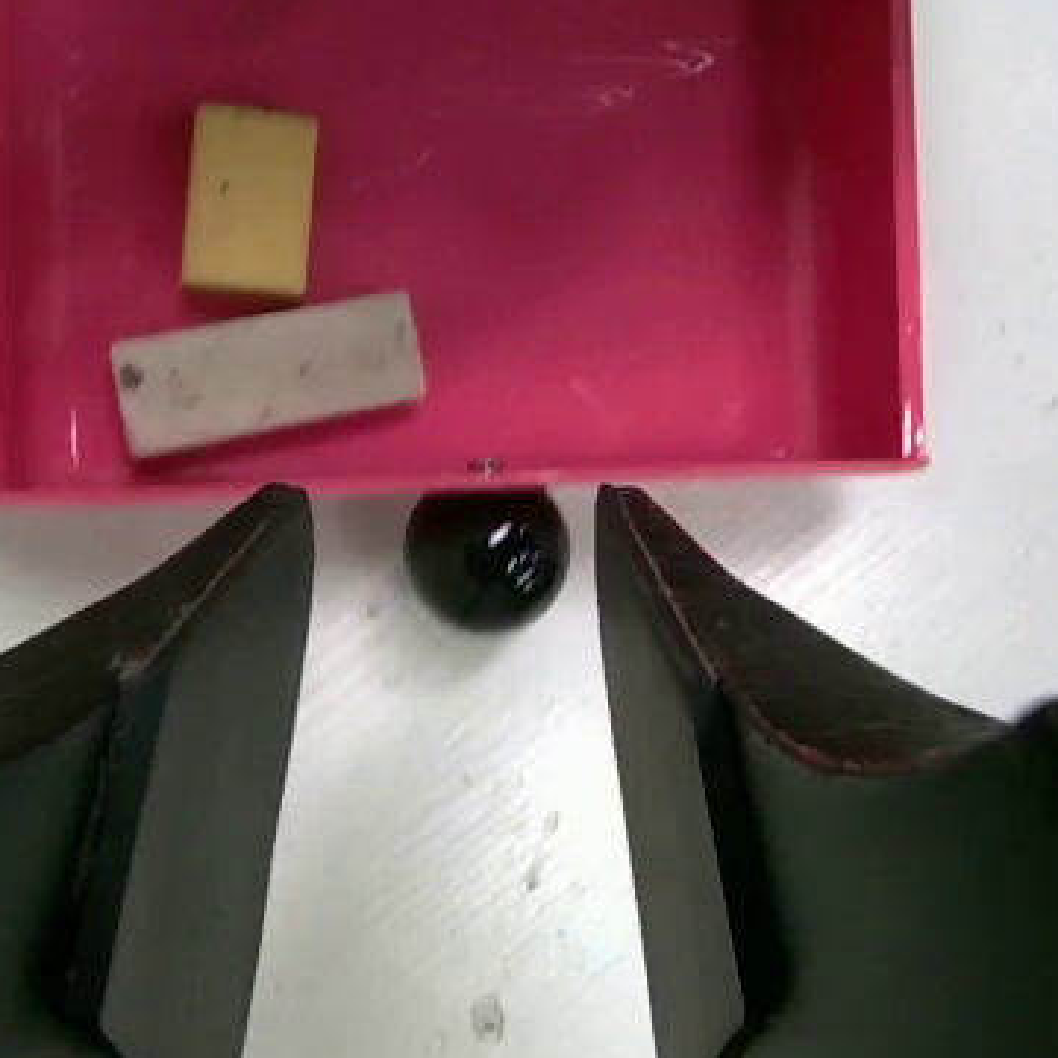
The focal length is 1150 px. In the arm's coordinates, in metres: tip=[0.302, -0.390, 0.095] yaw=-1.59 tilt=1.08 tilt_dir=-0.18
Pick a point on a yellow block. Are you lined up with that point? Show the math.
Yellow block: pixel (251, 201)
Going straight down, the gripper lands at: (350, 531)
Error right in the image ≈ -0.023 m
Error up in the image ≈ 0.059 m
Image right, in the arm's axes = (cos(yaw), sin(yaw)) = (cos(-1.59), sin(-1.59)) = (-0.019, -1.000)
Image up, in the arm's axes = (-sin(yaw), cos(yaw)) = (1.000, -0.019)
Move = error right * image right + error up * image up = -0.023 * (-0.019, -1.000) + 0.059 * (1.000, -0.019) = (0.059, 0.022) m
New position = tip + move = (0.302, -0.390) + (0.059, 0.022) = (0.361, -0.368) m
Distance to move = sqrt(0.059^2 + 0.022^2) = 0.063 m
Lined up (within 0.02 m)? 0.063 >= 0.02, so no
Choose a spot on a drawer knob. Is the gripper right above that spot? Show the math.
Drawer knob: pixel (489, 556)
Going straight down, the gripper lands at: (350, 531)
Error right in the image ≈ 0.019 m
Error up in the image ≈ -0.005 m
Image right, in the arm's axes = (cos(yaw), sin(yaw)) = (cos(-1.59), sin(-1.59)) = (-0.019, -1.000)
Image up, in the arm's axes = (-sin(yaw), cos(yaw)) = (1.000, -0.019)
Move = error right * image right + error up * image up = 0.019 * (-0.019, -1.000) + (-0.005) * (1.000, -0.019) = (-0.005, -0.019) m
New position = tip + move = (0.302, -0.390) + (-0.005, -0.019) = (0.297, -0.409) m
Distance to move = sqrt((-0.005)^2 + (-0.019)^2) = 0.01965 m
Lined up (within 0.02 m)? 0.01965 < 0.02, so yes
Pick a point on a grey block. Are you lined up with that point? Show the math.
Grey block: pixel (268, 374)
Going straight down, the gripper lands at: (350, 531)
Error right in the image ≈ -0.019 m
Error up in the image ≈ 0.028 m
Image right, in the arm's axes = (cos(yaw), sin(yaw)) = (cos(-1.59), sin(-1.59)) = (-0.019, -1.000)
Image up, in the arm's axes = (-sin(yaw), cos(yaw)) = (1.000, -0.019)
Move = error right * image right + error up * image up = -0.019 * (-0.019, -1.000) + 0.028 * (1.000, -0.019) = (0.028, 0.018) m
New position = tip + move = (0.302, -0.390) + (0.028, 0.018) = (0.330, -0.372) m
Distance to move = sqrt(0.028^2 + 0.018^2) = 0.033 m
Lined up (within 0.02 m)? 0.033 >= 0.02, so no
